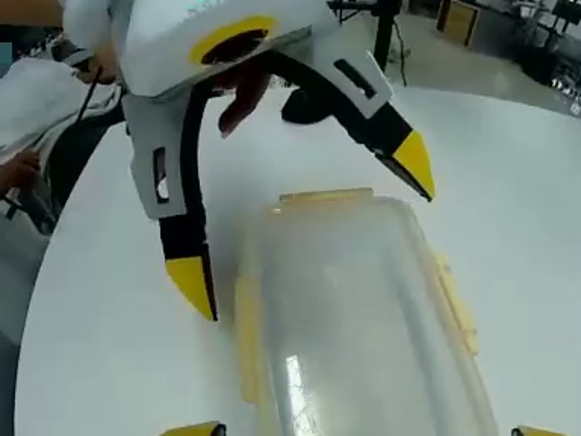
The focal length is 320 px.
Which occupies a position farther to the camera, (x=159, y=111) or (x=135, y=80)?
(x=159, y=111)

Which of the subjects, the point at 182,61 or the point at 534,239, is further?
the point at 534,239

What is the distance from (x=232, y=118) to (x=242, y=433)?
0.199 m

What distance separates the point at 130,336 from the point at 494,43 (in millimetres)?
4798

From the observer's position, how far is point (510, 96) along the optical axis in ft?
7.844

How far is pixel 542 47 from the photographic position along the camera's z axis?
290.3 centimetres

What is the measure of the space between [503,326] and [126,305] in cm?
31.8

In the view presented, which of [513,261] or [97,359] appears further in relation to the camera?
[513,261]

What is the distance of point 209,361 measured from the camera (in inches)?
8.19

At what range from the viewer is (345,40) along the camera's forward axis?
137 millimetres

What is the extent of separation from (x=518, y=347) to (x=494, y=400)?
5.3cm

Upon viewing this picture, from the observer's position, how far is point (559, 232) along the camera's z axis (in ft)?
0.886

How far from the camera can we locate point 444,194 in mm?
313

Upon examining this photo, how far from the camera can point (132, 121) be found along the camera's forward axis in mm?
133

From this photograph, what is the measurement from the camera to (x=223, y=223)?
0.300 metres

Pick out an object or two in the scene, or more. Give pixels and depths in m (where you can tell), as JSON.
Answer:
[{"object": "white worktop", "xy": [542, 221], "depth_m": 0.282}, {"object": "clear plastic food container", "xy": [353, 350]}, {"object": "white table", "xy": [542, 252], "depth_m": 0.252}]

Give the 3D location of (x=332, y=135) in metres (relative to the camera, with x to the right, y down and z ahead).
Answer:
(0.049, -0.106, 0.395)

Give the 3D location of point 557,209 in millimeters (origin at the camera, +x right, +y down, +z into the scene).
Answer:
(326, -26, 296)
